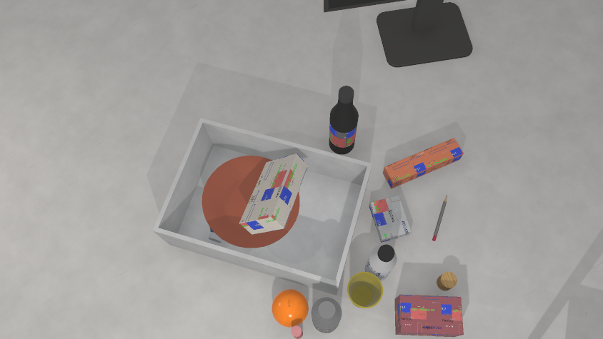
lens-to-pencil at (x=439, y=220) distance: 1087 millimeters
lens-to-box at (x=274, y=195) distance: 971 millimeters
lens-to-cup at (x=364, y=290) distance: 1040 millimeters
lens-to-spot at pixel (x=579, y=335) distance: 995 millimeters
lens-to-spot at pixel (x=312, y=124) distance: 1193 millimeters
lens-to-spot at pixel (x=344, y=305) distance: 1034 millimeters
